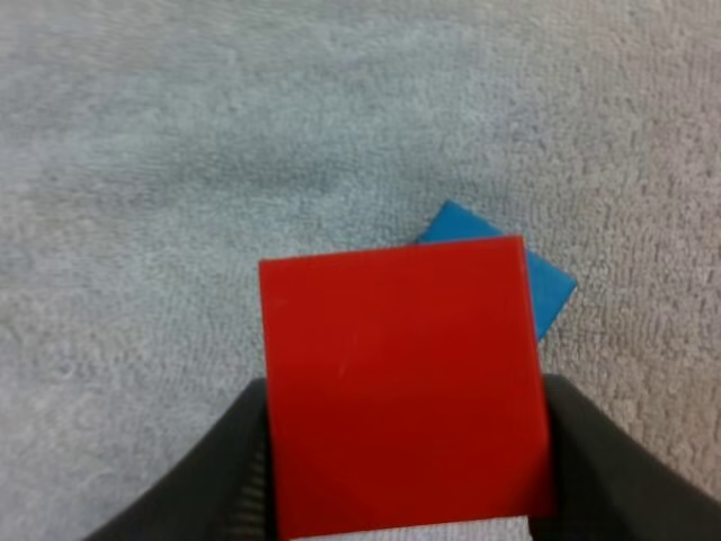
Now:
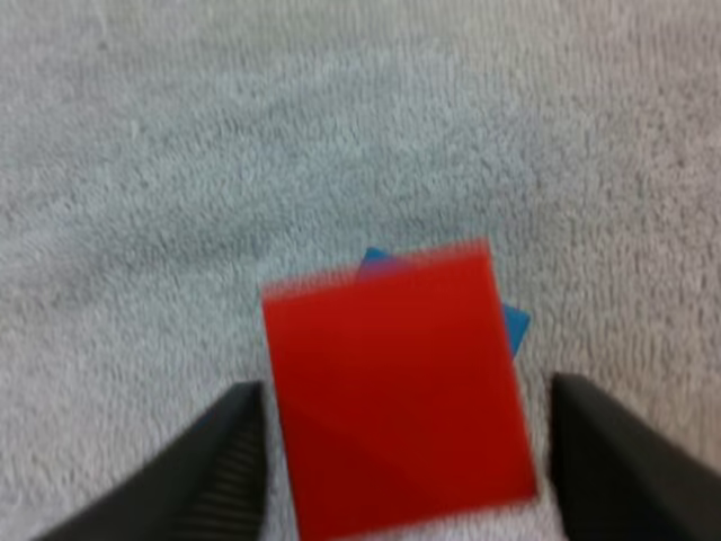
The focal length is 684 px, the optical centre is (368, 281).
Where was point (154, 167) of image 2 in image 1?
[243, 95]
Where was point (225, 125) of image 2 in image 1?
[314, 69]
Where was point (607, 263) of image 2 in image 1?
[632, 248]
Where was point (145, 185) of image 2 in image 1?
[233, 110]
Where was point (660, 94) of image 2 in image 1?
[702, 111]
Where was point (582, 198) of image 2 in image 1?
[620, 189]
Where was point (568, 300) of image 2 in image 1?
[592, 274]
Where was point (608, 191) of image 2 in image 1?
[644, 186]
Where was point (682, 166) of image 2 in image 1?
[709, 175]
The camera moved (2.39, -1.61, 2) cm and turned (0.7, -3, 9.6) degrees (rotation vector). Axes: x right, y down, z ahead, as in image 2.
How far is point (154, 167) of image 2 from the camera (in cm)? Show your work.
Match in image 1: (243, 95)
Lens distortion: small
Corrected for the turn = (243, 95) rotated by (-0.7, 3, -9.6) degrees = (252, 126)
Parallax in x = 252 − 154 = 98 px
Pixels from centre = 252 − 368 = -116 px
Depth = (focal length × move right − pixels from centre × move ahead) ÷ parallax = (684 × 2.39 − (-116) × 2) ÷ 98 = (1634.76 − (-232)) ÷ 98 = 1866.76 ÷ 98 = 19.0 cm
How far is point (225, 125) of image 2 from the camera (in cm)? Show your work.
Match in image 1: (314, 69)
Lens distortion: small
Corrected for the turn = (314, 69) rotated by (-0.7, 3, -9.6) degrees = (316, 88)
Parallax in x = 316 − 225 = 91 px
Pixels from centre = 316 − 368 = -52 px
Depth = (focal length × move right − pixels from centre × move ahead) ÷ parallax = (684 × 2.39 − (-52) × 2) ÷ 91 = (1634.76 − (-104)) ÷ 91 = 1738.76 ÷ 91 = 19.1 cm
